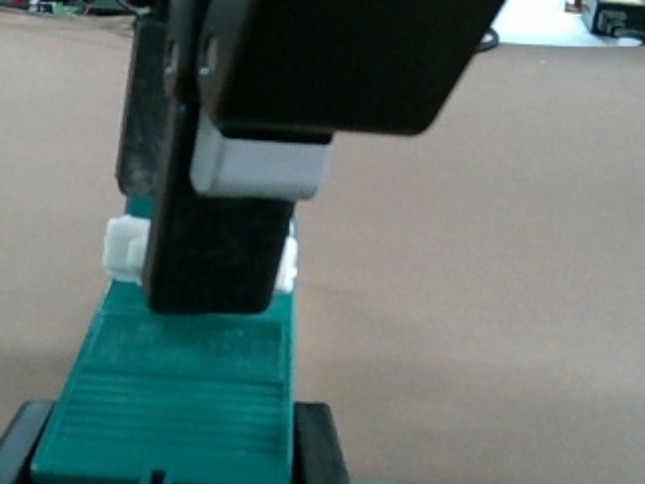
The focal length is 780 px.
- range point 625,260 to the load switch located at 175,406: 7.7 inches.
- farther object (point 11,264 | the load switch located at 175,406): Point 11,264.
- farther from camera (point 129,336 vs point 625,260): Point 625,260.
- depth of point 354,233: 11.3 inches.
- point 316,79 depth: 4.4 inches.
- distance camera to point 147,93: 6.4 inches.
